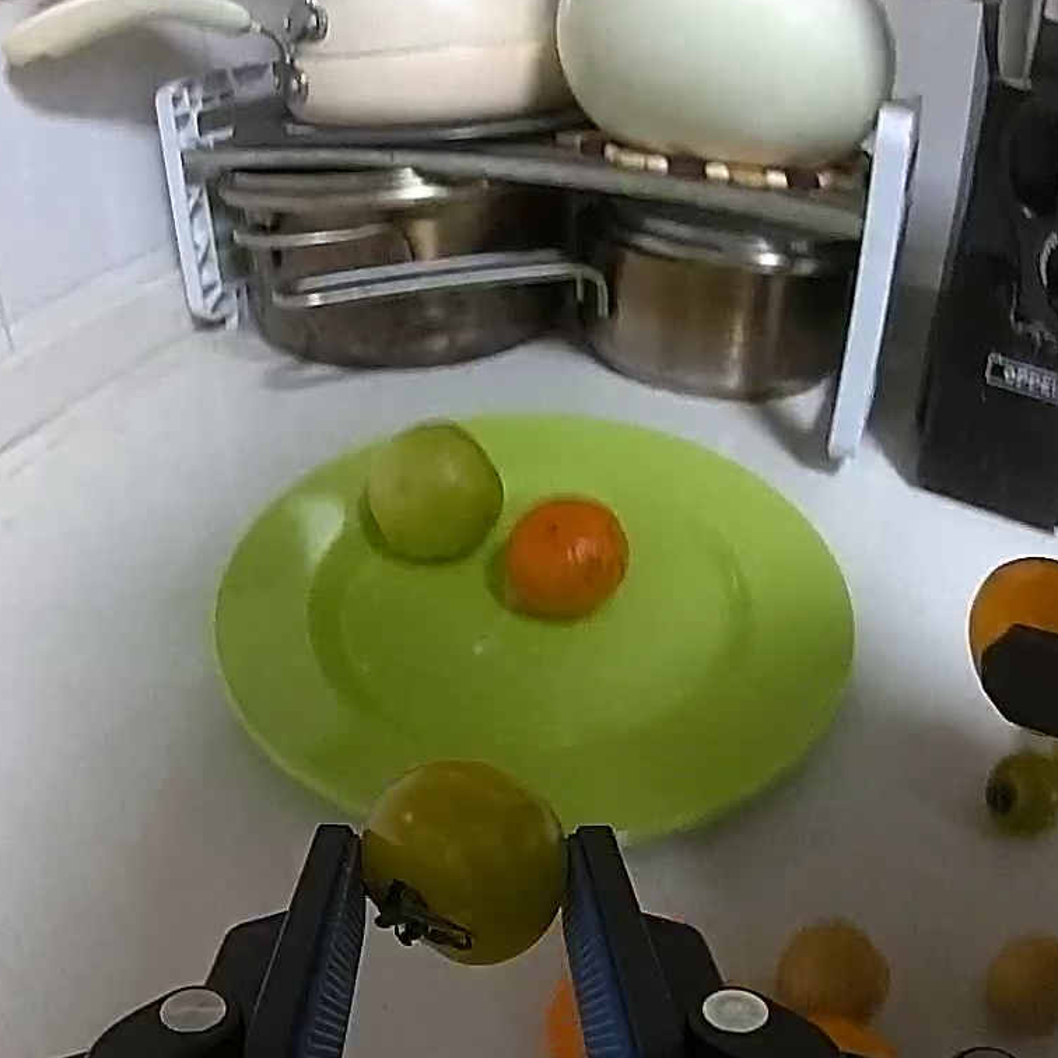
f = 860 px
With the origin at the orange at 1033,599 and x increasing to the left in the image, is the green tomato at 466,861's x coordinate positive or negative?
positive
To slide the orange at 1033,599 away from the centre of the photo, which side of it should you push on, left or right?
left
